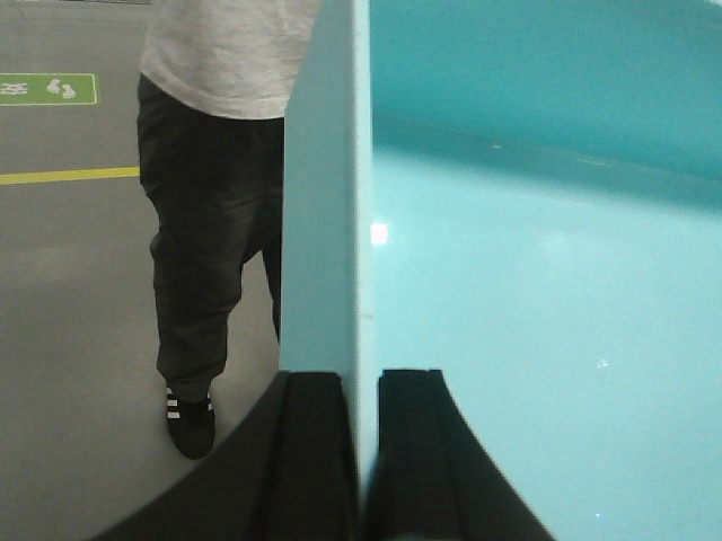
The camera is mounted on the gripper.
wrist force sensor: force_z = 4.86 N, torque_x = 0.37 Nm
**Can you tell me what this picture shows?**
A pale turquoise panel or container with a rounded edge fills the right side of the view, with dark gripper fingers at the bottom and a person in dark trousers standing on a grey floor behind it.

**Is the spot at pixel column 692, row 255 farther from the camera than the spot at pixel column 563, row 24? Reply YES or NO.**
YES

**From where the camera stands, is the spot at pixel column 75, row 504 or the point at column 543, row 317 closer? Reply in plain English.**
Of the spot at pixel column 75, row 504 and the point at column 543, row 317, the lower depth value goes to the point at column 543, row 317.

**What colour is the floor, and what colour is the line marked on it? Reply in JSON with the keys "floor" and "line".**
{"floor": "grey", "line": "yellow"}

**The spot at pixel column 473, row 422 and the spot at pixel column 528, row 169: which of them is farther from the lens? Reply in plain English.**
Of the spot at pixel column 473, row 422 and the spot at pixel column 528, row 169, the more distant from the viewpoint is the spot at pixel column 528, row 169.

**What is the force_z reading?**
The force_z reading is 4.86 N.

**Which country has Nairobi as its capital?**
Nairobi is the capital of Kenya.

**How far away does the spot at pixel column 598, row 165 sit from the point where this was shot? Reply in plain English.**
Measured from the camera, the spot at pixel column 598, row 165 is 28.1 cm away.

